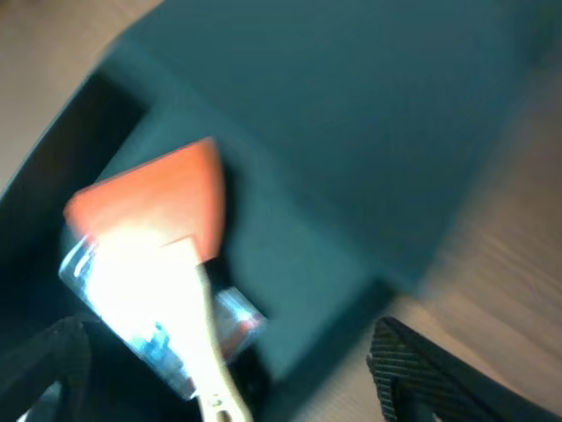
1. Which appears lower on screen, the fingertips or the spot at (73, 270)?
the fingertips
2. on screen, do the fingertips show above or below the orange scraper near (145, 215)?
below
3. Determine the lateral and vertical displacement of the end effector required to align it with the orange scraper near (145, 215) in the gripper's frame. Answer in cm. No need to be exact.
left: 5 cm, then down: 4 cm
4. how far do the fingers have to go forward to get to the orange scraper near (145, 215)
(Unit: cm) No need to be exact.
~15 cm
